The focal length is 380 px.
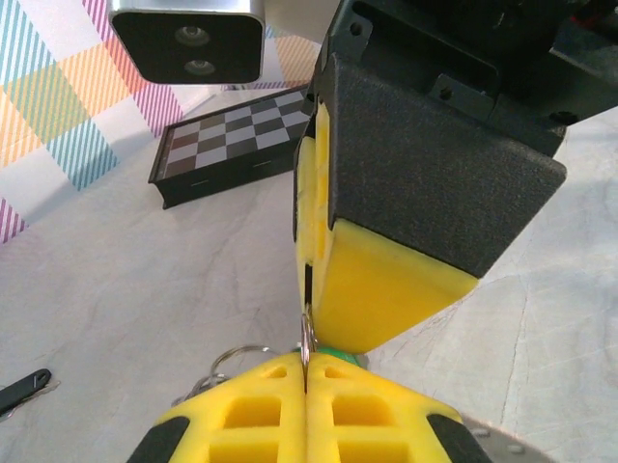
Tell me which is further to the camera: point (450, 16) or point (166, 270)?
point (166, 270)

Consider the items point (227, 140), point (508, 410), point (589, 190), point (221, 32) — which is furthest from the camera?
point (227, 140)

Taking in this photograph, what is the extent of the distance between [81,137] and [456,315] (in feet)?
1.989

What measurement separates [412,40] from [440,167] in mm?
33

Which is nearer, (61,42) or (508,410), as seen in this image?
(508,410)

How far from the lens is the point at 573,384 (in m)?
0.215

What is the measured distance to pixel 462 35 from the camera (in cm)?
8.7

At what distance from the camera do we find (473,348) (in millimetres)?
246

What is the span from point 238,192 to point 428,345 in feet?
0.980

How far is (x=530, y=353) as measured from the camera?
0.768 ft

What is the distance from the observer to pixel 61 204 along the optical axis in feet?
1.856

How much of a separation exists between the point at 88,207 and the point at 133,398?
35.6 centimetres

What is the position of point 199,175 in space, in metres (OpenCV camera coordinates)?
(-0.126, -0.070, 0.460)

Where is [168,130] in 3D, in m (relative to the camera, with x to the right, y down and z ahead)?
(-0.208, -0.158, 0.583)

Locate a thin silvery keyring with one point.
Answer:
[307, 340]

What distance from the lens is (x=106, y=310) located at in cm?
35.9

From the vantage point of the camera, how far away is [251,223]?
1.356 ft

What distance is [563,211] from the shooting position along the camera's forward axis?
1.044 ft
